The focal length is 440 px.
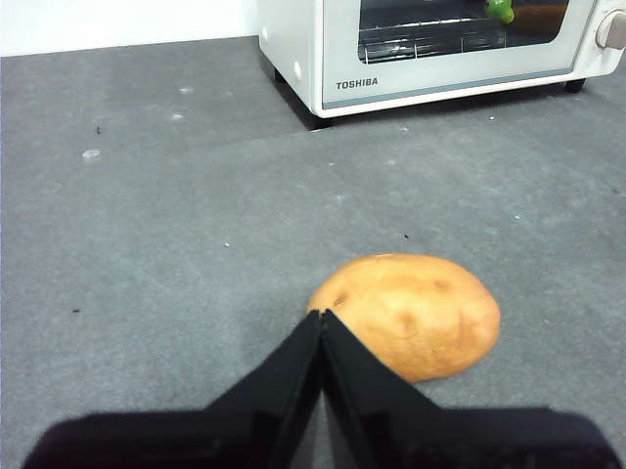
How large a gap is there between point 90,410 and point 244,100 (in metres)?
0.376

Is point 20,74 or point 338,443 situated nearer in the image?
point 338,443

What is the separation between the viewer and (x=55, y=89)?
1.725ft

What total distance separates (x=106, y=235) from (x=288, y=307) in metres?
0.149

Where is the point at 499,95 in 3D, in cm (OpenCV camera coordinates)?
(20.7, -16.2, 51.5)

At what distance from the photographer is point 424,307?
0.640ft

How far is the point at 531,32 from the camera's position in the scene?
442 mm

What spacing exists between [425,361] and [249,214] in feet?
0.620

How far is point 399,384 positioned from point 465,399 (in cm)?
15.8

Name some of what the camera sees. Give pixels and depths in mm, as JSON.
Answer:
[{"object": "potato", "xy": [411, 315], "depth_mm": 194}]

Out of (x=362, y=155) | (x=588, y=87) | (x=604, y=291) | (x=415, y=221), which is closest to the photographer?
(x=604, y=291)

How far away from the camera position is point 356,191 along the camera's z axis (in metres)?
0.364

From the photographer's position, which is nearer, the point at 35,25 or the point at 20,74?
the point at 20,74

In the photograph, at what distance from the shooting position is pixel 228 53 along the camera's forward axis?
63.5 cm

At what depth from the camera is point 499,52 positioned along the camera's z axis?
0.443 metres

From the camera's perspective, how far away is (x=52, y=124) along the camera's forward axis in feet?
1.489

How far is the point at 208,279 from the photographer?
0.938 ft

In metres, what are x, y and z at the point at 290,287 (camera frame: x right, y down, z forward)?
(-0.019, 0.033, 0.281)
